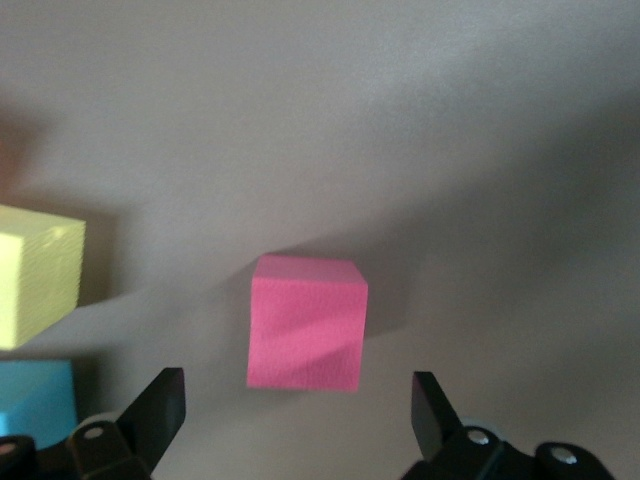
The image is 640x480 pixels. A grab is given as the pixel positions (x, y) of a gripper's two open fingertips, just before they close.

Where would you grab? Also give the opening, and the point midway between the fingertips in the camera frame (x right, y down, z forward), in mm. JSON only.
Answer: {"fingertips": [[236, 312], [373, 319]], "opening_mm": 81, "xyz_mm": [-10, 42, 230]}

